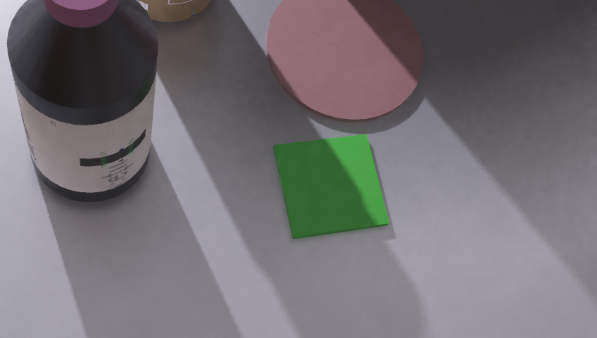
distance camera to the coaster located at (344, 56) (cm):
54.9
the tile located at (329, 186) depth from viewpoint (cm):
51.4
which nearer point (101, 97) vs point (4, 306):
point (101, 97)
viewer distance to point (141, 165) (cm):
48.3
